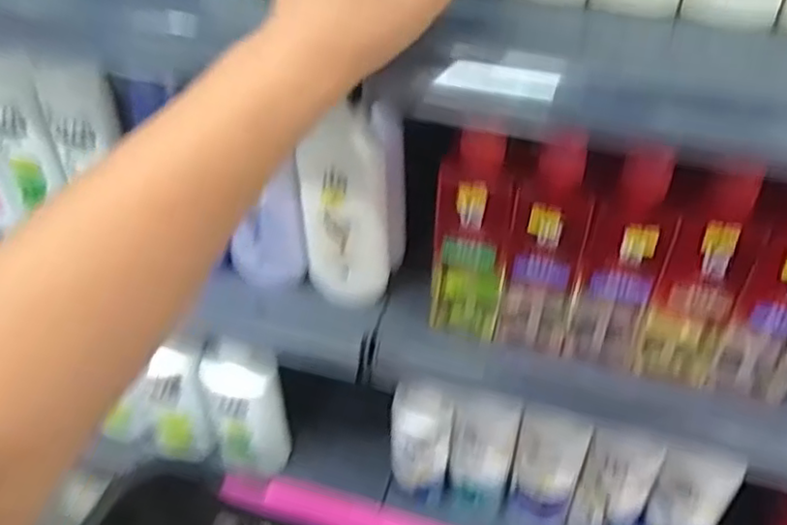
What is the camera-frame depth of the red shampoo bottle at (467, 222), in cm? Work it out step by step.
Opposite edges: (480, 130), (463, 333)
Actual span across the view ≈ 17.4 cm
Span in the image = √((480 − 463)² + (333 − 130)²) = 204 px
Focal length ≈ 650 px
Depth = focal length × actual span ÷ span in the image = 650 × 17.4 ÷ 204 = 55.4 cm
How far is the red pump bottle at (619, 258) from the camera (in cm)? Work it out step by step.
Opposite edges: (653, 148), (597, 363)
Actual span across the view ≈ 18.0 cm
Span in the image = √((653 − 597)² + (363 − 148)²) = 222 px
Depth = focal length × actual span ÷ span in the image = 650 × 18.0 ÷ 222 = 52.7 cm
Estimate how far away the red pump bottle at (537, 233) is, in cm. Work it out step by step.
Opposite edges: (568, 138), (524, 346)
Actual span across the view ≈ 17.6 cm
Span in the image = √((568 − 524)² + (346 − 138)²) = 213 px
Depth = focal length × actual span ÷ span in the image = 650 × 17.6 ÷ 213 = 53.7 cm
